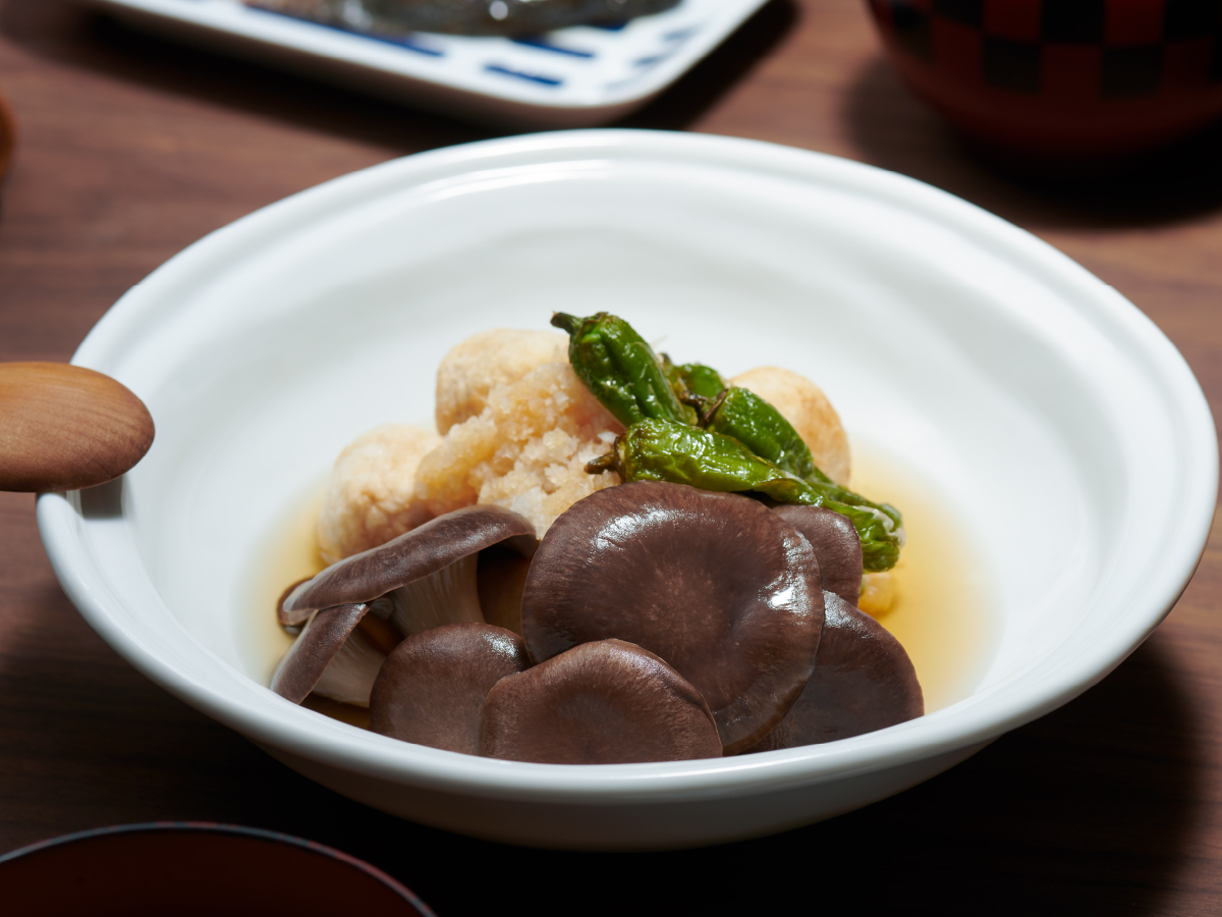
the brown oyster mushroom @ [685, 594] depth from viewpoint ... 26.4 centimeters
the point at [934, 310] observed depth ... 36.5 centimeters
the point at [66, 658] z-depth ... 30.9 centimeters
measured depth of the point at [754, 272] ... 39.0 centimeters
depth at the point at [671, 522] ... 26.8 centimeters
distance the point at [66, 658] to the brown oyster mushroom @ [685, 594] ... 12.6 centimeters
